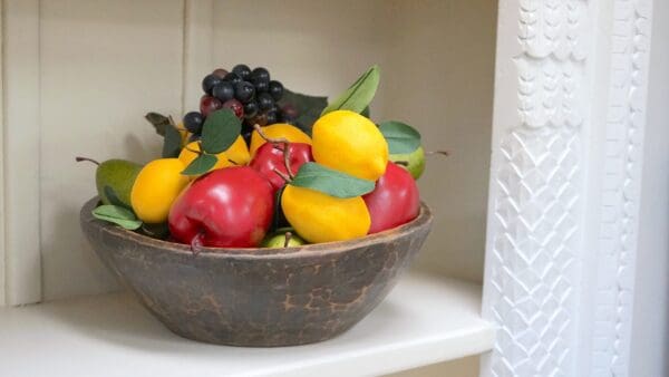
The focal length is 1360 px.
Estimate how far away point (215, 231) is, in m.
1.01
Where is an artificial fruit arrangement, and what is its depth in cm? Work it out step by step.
Location: (268, 168)
Edges: (97, 185), (422, 155)
Span in pixels = sqrt((422 - 97)**2 + (185 - 155)**2) = 326 px
Physical span ~ 25.3 cm
Depth = focal length * physical span / span in pixels = 1360 * 25.3 / 326 = 105.5 cm
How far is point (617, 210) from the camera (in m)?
1.22
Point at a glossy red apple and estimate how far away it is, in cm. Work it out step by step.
Location: (224, 210)
Edges: (170, 225), (273, 194)
Span in pixels = sqrt((273 - 170)**2 + (225 - 194)**2) = 108 px
Physical span ~ 8.1 cm
Depth = focal length * physical span / span in pixels = 1360 * 8.1 / 108 = 102.0 cm
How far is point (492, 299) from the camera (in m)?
1.19
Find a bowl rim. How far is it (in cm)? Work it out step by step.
Location: (258, 253)
Edges: (80, 220), (428, 223)
Span in pixels = sqrt((428 - 80)**2 + (223 - 220)**2) = 348 px
Physical span ~ 26.1 cm
Depth = focal length * physical span / span in pixels = 1360 * 26.1 / 348 = 102.0 cm
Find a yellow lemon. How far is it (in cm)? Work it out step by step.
Location: (325, 215)
Edges: (281, 204), (369, 225)
Span in pixels = sqrt((369 - 281)**2 + (225 - 204)**2) = 90 px
Physical span ~ 6.9 cm
Depth = focal length * physical span / span in pixels = 1360 * 6.9 / 90 = 104.3 cm
